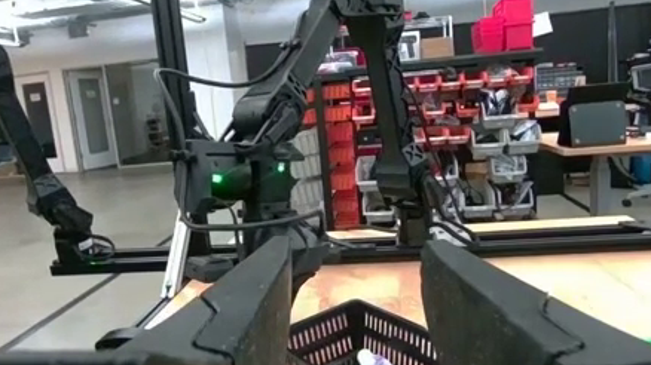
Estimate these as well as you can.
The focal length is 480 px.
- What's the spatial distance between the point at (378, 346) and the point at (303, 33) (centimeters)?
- 36.0 centimeters
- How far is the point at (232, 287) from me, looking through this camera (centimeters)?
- 7.8 centimeters
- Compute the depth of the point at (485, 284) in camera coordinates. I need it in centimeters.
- 7.9 centimeters
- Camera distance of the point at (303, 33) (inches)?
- 22.5 inches
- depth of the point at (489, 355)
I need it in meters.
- 0.073 meters
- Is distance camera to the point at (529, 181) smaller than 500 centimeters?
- Yes
